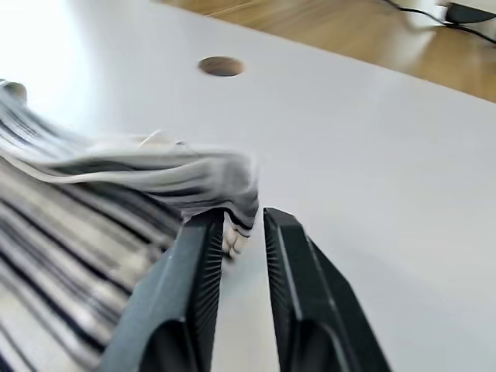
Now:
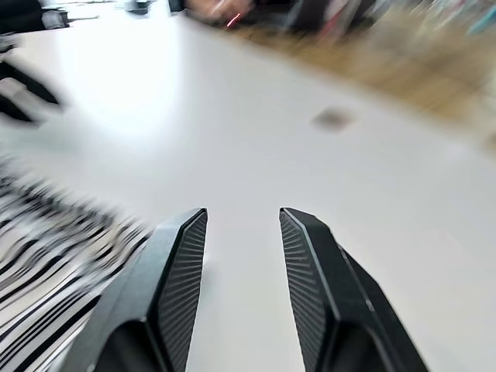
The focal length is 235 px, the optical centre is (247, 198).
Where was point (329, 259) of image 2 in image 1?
on the gripper
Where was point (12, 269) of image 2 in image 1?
out of view
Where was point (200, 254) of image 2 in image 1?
on the gripper
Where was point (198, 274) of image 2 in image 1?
on the gripper
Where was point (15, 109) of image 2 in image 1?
out of view
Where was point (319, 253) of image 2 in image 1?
on the gripper
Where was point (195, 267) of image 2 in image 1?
on the gripper
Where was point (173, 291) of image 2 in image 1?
on the gripper
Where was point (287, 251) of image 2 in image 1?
on the gripper
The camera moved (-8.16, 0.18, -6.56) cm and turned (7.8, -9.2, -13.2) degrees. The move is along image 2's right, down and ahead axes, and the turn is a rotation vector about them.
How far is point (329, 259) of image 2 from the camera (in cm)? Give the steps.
In image 1: it moves with the camera, so can't triangulate
Depth by eye ≈ 6.4 cm
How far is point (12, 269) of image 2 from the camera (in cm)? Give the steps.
In image 1: out of view, so can't triangulate
Depth by eye ≈ 15.1 cm
